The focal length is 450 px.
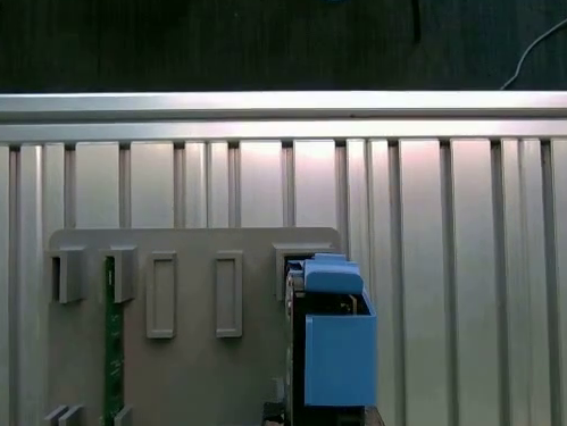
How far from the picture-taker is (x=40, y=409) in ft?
1.043

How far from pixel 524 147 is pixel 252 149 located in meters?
0.207

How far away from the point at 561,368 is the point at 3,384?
40.9cm

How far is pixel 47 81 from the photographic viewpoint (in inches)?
45.74

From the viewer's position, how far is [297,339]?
12.8cm

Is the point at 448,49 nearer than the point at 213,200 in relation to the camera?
No

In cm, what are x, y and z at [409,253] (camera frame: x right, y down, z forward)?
(9.4, 3.1, 33.2)

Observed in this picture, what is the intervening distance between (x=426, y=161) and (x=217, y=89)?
92.0 cm

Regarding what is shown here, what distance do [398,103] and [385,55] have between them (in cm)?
92.9

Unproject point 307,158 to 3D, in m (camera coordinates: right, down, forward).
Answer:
(0.018, -0.040, 0.335)

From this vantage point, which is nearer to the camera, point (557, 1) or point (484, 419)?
point (484, 419)

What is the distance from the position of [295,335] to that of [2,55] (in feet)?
4.382

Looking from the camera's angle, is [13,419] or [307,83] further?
[307,83]

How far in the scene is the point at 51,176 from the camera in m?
0.329

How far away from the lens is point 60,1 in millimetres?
1181

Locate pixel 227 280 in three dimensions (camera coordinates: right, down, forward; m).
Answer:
(-0.039, 0.047, 0.314)

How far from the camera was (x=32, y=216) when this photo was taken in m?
0.326

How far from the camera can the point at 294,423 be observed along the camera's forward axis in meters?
0.124

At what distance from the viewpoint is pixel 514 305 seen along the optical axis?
33.0cm

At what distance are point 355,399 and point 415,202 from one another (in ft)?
0.777

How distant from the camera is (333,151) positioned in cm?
33.6
